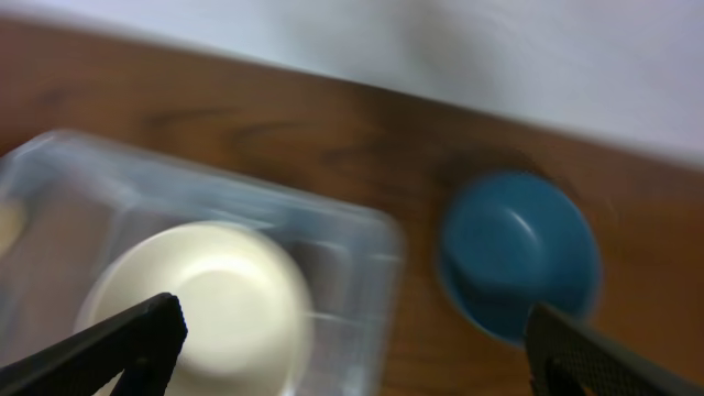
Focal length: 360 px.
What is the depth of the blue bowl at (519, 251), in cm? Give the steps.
Actual size ≈ 16.8 cm
Edges: (444, 286), (586, 223)
Size in pixels = √((586 - 444)² + (286 - 223)²) = 155 px
Distance from the camera = focal length × actual size / size in pixels = 360 × 16.8 / 155 = 39.0 cm
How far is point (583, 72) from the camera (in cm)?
37.7
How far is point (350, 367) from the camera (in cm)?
36.4
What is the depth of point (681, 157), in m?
0.479
